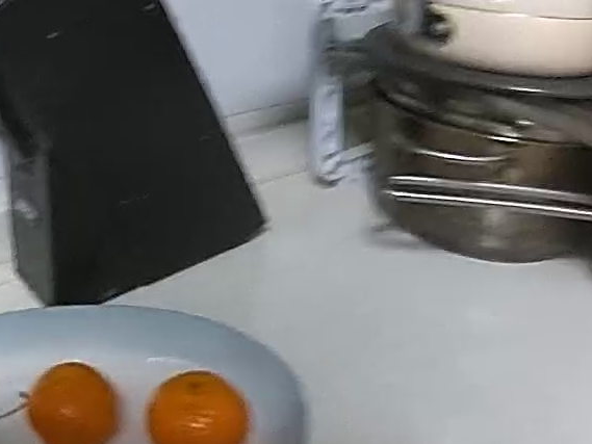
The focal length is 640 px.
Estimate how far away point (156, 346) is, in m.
0.364
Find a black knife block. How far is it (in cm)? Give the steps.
Position in the image: (128, 184)
Edge pixels: (6, 159), (197, 72)
Size in pixels = sqrt((197 - 6)**2 + (159 - 72)**2) = 210 px
Real size ~ 13.0 cm
Depth = focal length * real size / size in pixels = 640 * 13.0 / 210 = 39.6 cm
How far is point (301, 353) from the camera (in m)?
0.371
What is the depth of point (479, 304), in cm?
39.2
